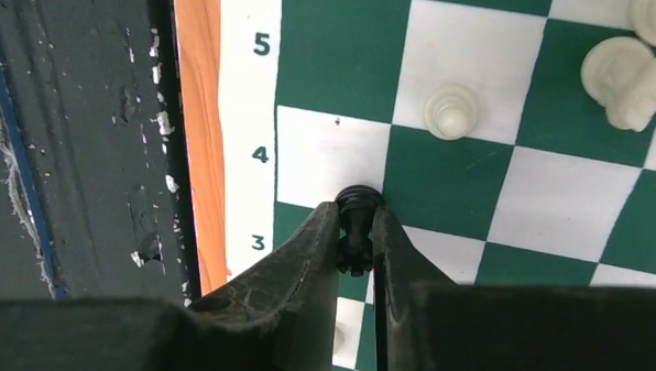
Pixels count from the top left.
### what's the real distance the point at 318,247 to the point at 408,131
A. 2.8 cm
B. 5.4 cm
B

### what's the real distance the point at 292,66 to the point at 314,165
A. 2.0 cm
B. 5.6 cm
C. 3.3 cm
C

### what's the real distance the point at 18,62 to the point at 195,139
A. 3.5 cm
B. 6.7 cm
B

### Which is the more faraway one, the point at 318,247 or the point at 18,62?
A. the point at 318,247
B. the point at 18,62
B

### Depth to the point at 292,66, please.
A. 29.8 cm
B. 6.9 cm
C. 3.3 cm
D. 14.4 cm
D

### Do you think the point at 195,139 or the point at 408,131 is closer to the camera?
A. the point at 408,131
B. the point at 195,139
A

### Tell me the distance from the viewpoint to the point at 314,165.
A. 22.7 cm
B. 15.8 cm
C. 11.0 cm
B

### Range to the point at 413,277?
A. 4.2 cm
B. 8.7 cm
B

